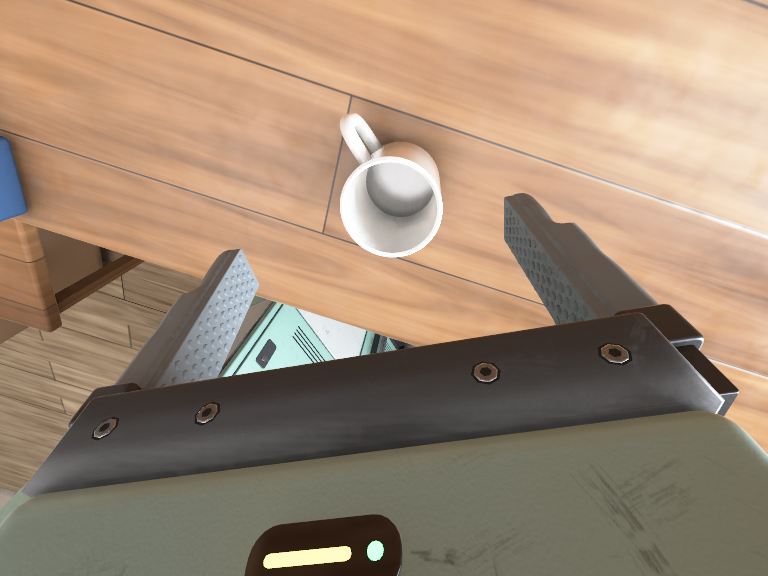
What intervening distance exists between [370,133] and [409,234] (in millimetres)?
94

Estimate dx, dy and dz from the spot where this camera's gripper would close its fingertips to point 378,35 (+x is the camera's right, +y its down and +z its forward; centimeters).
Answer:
(0.0, -19.0, 14.0)

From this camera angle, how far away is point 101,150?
37.5 cm

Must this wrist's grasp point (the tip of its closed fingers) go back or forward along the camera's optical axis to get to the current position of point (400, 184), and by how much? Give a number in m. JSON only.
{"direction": "forward", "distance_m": 0.194}

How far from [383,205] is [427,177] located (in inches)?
4.24

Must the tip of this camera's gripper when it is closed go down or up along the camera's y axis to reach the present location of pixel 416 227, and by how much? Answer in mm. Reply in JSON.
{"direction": "up", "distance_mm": 36}

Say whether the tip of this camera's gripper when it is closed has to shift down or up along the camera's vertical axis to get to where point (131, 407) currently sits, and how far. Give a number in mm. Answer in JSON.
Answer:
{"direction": "down", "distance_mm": 43}

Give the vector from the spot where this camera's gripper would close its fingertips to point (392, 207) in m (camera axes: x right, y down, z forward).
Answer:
(0.014, -0.063, 0.207)

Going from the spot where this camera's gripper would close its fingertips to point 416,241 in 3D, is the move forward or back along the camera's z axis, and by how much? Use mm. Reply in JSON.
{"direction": "forward", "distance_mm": 142}

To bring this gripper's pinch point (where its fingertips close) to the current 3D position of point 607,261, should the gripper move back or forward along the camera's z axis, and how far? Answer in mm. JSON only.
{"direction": "back", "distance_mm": 56}

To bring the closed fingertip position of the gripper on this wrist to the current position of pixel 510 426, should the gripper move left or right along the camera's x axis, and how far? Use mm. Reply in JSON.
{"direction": "right", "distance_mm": 23}

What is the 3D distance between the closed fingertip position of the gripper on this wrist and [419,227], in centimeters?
17.3

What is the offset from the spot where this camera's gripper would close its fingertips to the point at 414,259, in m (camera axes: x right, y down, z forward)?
(0.039, -0.013, 0.240)

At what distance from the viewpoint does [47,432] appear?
2103 mm

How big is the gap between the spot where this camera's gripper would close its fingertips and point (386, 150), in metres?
0.160

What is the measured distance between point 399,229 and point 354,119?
10.3 centimetres

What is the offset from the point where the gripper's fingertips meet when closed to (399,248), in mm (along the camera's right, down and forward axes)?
(18, -14, 145)

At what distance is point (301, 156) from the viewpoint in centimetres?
35.0

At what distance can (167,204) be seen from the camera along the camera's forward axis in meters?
0.397

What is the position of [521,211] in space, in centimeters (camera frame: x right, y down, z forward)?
(5.0, -2.8, 12.7)
